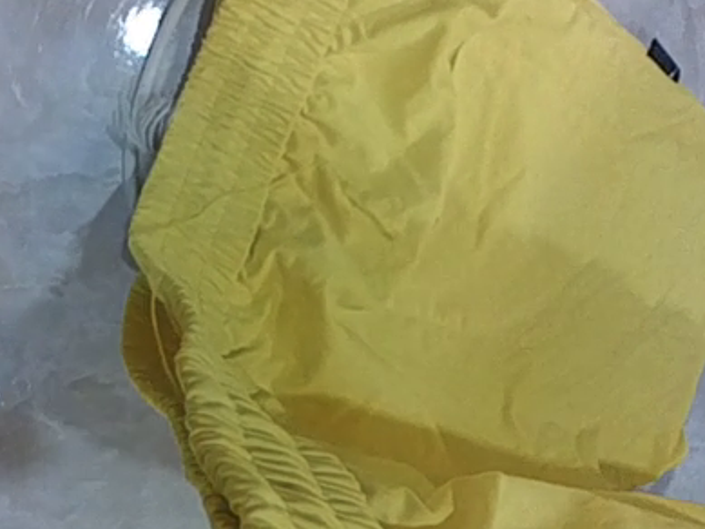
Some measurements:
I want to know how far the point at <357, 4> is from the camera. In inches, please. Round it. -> 10
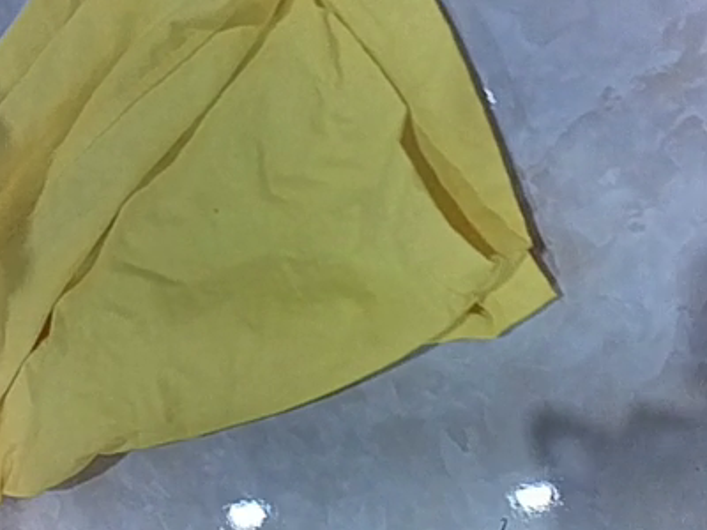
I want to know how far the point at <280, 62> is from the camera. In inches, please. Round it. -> 10
